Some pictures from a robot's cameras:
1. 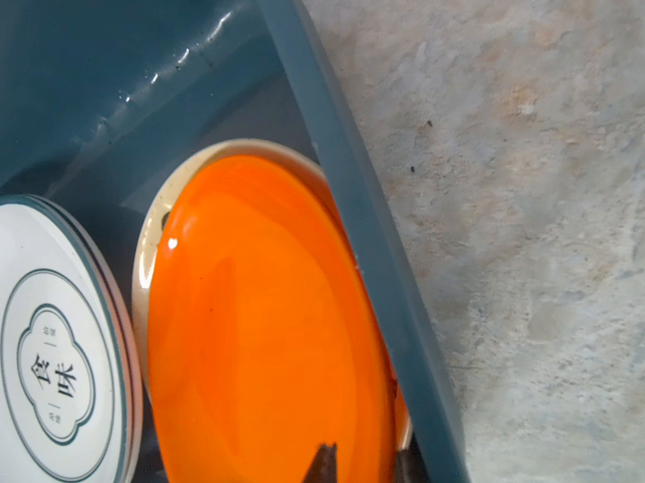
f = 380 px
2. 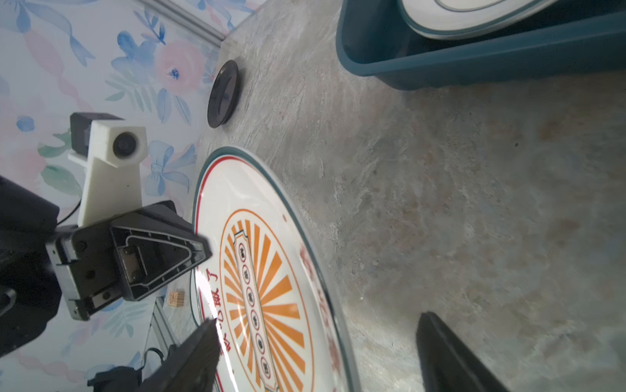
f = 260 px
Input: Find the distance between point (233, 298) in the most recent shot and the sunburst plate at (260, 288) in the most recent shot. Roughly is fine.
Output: 0.04m
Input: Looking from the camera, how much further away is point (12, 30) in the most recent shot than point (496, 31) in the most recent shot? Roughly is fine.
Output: 0.33m
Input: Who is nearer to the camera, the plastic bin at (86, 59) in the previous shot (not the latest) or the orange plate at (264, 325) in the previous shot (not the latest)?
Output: The orange plate
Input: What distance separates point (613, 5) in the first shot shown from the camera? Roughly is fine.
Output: 0.12m
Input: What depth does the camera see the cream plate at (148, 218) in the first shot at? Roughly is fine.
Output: 0.18m
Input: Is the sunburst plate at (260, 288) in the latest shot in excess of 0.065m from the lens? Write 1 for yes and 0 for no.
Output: 1
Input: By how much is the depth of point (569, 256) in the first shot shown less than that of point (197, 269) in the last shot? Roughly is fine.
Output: 0.08m
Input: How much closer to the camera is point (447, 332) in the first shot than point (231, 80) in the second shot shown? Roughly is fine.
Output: 0.42m
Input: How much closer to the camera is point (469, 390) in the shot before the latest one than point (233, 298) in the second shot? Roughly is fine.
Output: 0.03m
